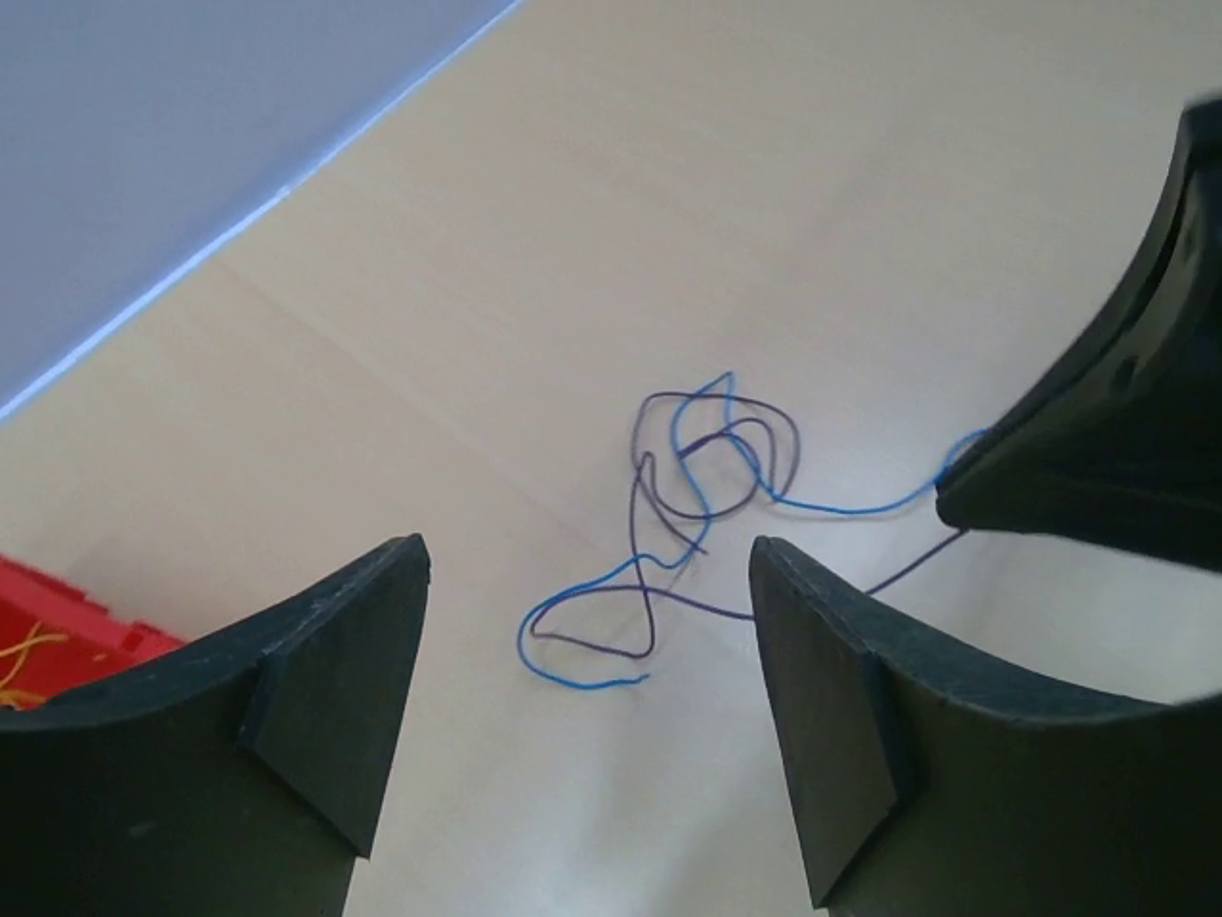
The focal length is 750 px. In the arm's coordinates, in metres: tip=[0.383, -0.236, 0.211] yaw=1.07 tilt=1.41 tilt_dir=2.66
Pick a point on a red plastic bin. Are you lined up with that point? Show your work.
Red plastic bin: pixel (52, 654)
Spot straight below the gripper: (663, 730)
Gap right in the image: about -0.285 m
Gap up in the image: about 0.039 m
Image right, in the arm's axes = (cos(yaw), sin(yaw)) = (cos(1.07), sin(1.07)) = (0.480, 0.877)
Image up, in the arm's axes = (-sin(yaw), cos(yaw)) = (-0.877, 0.480)
Move = gap right * image right + gap up * image up = -0.285 * (0.480, 0.877) + 0.039 * (-0.877, 0.480) = (-0.171, -0.231) m
Target = tip + move = (0.383, -0.236) + (-0.171, -0.231) = (0.212, -0.467) m
Distance to move = sqrt((-0.171)^2 + (-0.231)^2) = 0.287 m
Lined up (within 0.02 m)? 0.287 >= 0.02, so no
